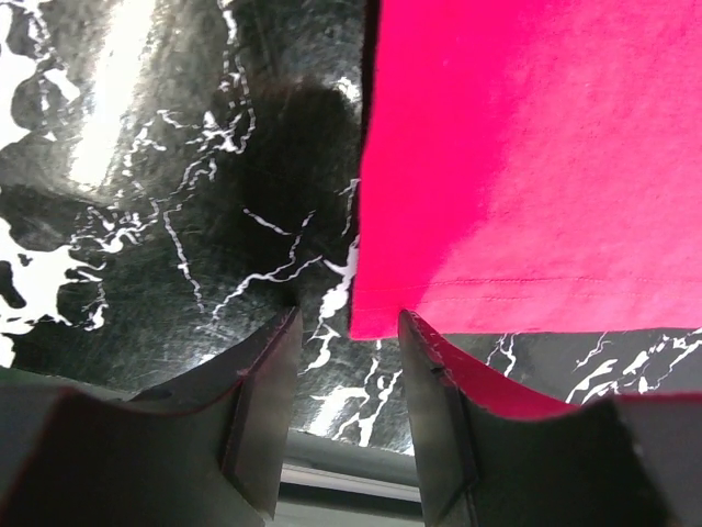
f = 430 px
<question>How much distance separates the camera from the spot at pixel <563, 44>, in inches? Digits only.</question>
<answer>4.9</answer>
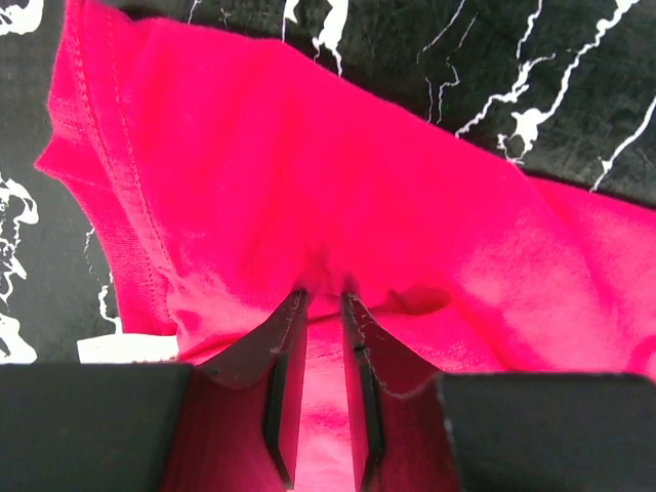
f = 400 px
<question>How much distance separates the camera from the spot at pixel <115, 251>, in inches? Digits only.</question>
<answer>5.7</answer>
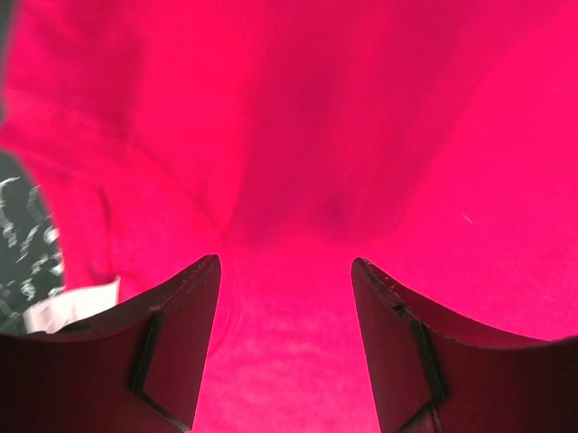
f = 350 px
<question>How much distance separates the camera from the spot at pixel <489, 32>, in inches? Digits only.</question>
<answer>4.6</answer>
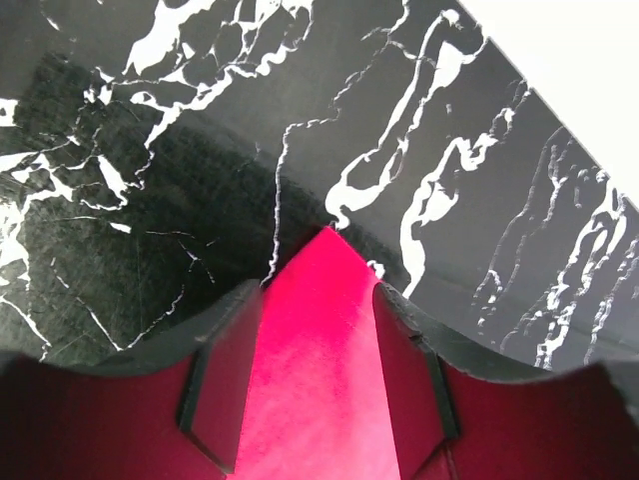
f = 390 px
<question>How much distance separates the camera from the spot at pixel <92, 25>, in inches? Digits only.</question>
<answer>4.5</answer>
